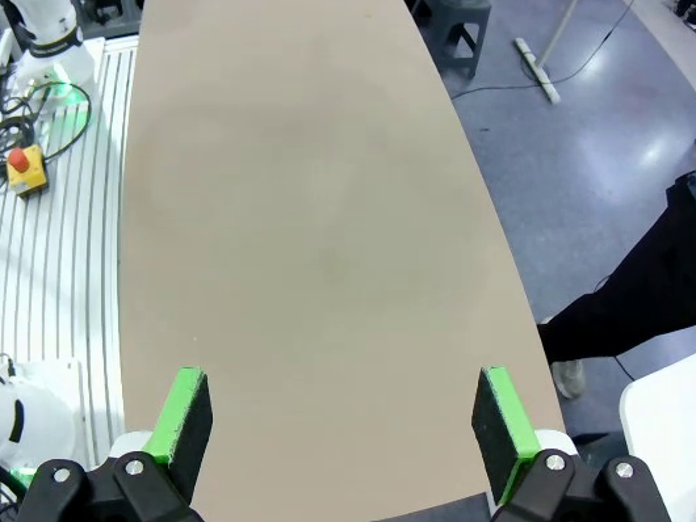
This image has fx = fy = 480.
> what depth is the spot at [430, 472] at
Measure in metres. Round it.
0.58 m
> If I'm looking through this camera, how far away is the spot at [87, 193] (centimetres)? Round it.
84 cm
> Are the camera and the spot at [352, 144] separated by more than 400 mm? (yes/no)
Yes
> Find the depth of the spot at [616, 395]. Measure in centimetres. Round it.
161 cm
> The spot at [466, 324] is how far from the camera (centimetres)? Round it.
68 cm
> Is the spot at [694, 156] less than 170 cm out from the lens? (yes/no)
No
